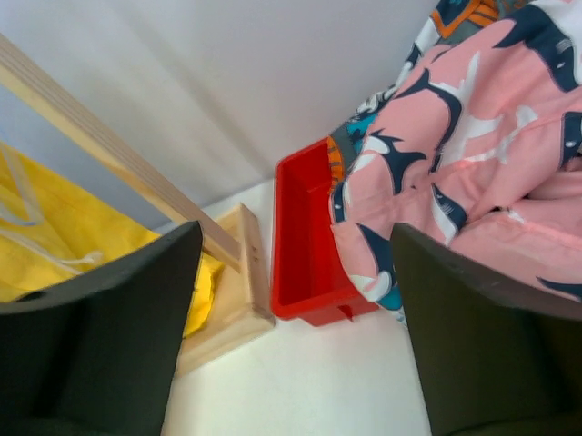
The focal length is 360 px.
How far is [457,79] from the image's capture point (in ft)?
0.978

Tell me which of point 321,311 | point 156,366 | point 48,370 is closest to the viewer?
point 48,370

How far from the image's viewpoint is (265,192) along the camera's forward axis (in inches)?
28.36

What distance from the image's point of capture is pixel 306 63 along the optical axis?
0.547m

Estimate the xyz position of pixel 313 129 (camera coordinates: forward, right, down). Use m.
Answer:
(0.624, 0.035, -0.129)

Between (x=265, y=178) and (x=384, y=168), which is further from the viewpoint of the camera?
(x=265, y=178)

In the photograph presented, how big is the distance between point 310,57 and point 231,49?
0.120 metres

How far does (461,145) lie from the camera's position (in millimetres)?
318

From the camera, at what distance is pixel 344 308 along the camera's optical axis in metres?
0.404

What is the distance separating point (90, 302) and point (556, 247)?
320 millimetres

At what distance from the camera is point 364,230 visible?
1.017ft

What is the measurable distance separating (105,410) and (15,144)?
0.792 m

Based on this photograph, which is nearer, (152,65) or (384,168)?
(384,168)

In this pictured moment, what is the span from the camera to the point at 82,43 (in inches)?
21.35

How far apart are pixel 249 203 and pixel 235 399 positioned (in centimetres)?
36.9

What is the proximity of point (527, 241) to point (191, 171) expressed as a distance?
1.912ft

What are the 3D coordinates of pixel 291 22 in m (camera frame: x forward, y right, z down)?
(0.510, -0.002, -0.256)

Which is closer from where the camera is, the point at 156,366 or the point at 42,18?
the point at 156,366

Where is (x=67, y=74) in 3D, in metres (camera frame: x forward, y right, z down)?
(0.579, -0.368, -0.206)

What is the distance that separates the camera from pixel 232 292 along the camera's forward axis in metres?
0.582

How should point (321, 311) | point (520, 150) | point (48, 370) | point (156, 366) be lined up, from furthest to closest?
point (321, 311), point (520, 150), point (156, 366), point (48, 370)

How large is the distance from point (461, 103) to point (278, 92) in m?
0.340

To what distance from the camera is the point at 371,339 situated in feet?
1.402
